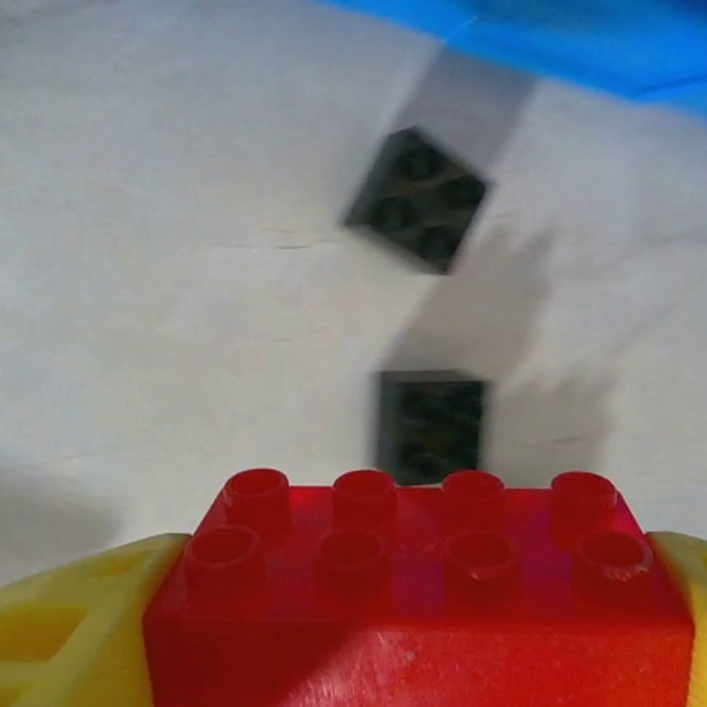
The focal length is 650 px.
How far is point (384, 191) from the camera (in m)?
0.18
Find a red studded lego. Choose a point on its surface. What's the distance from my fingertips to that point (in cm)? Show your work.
Where the fingertips would meet: pixel (416, 573), depth: about 9.3 cm
Red studded lego: pixel (360, 599), depth: about 7.3 cm
Forward = object depth - fingertip depth = 7.3 - 9.3 = -2.0 cm
Right of the fingertips: about -0.7 cm
Down from the fingertips: about -0.5 cm
Straight-line distance = sqrt(forward^2 + right^2 + down^2) = sqrt((-2.0)^2 + (-0.7)^2 + (-0.5)^2) = 2.2 cm
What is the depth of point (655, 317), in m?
0.25
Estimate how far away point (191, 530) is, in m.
0.19
